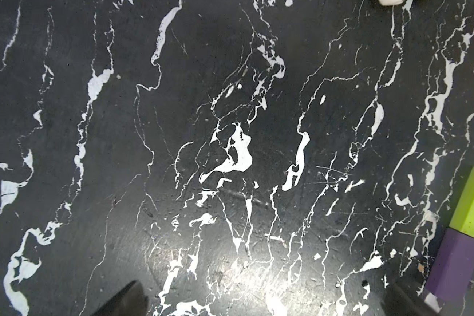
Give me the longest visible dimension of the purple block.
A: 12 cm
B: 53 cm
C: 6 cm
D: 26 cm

C: 6 cm

